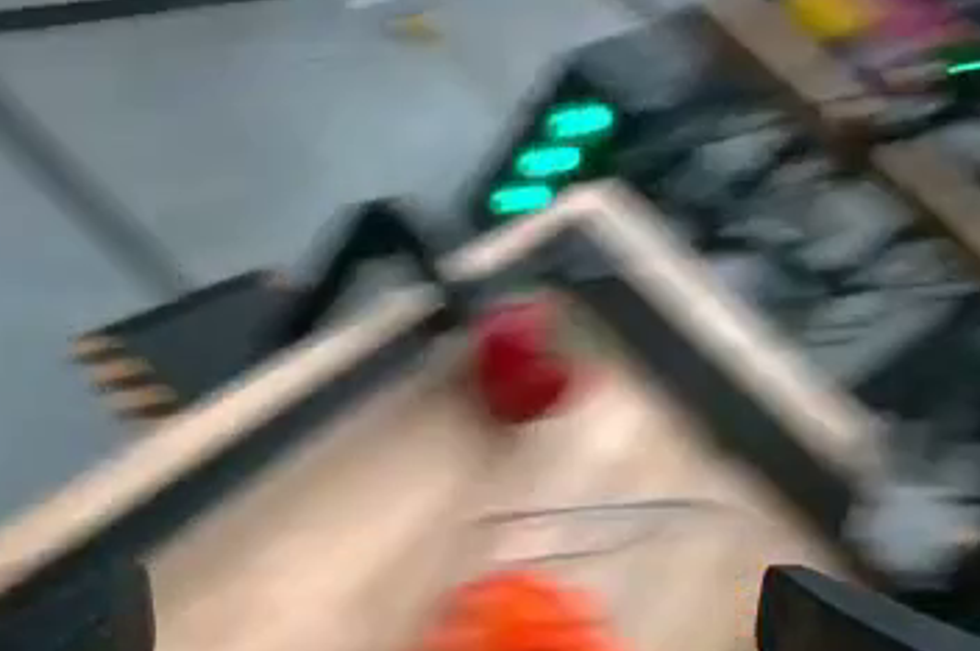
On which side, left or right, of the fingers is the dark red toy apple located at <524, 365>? From the hand's current position, the dark red toy apple located at <524, 365> is to the right.
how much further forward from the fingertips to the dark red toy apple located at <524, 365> Depth-wise, along the approach, the dark red toy apple located at <524, 365> lies in front of the fingers by 37.6 cm.
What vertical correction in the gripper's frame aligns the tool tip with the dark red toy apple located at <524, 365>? For the arm to point straight at the dark red toy apple located at <524, 365>, its up/down shift in gripper coordinates is 6.5 cm down.
